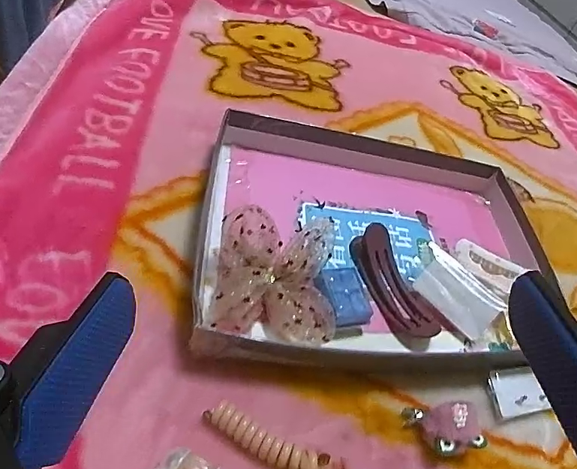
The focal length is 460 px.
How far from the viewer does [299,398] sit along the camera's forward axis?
285 mm

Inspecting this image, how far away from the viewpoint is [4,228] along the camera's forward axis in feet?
0.99

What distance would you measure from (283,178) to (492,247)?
0.715ft

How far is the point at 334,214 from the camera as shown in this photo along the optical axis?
40.3cm

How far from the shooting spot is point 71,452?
22.0 cm

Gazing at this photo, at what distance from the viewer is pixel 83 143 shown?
0.38 meters

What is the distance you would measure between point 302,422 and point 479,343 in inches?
6.40

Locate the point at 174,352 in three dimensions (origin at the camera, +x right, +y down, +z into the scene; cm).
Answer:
(-7.3, 7.7, 28.5)

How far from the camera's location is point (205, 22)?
57.6cm

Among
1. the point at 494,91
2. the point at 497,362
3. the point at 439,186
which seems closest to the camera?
the point at 497,362

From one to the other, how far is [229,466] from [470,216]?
13.54 inches

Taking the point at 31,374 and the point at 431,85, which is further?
the point at 431,85

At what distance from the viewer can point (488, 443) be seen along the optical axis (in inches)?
11.30

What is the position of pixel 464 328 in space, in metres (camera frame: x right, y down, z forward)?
(0.136, 0.078, 0.341)

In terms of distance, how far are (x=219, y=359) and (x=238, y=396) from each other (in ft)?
0.09

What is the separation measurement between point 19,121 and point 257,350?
29.5cm

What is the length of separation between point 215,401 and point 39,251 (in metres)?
0.16

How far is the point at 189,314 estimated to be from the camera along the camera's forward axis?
307mm

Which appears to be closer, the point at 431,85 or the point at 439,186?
the point at 439,186

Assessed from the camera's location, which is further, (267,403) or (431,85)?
(431,85)

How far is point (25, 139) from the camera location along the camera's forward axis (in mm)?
356

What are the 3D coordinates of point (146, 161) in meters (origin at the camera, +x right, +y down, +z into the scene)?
(-0.124, -0.060, 0.386)

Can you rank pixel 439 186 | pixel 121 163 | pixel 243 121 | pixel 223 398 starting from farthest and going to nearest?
pixel 439 186 → pixel 243 121 → pixel 121 163 → pixel 223 398
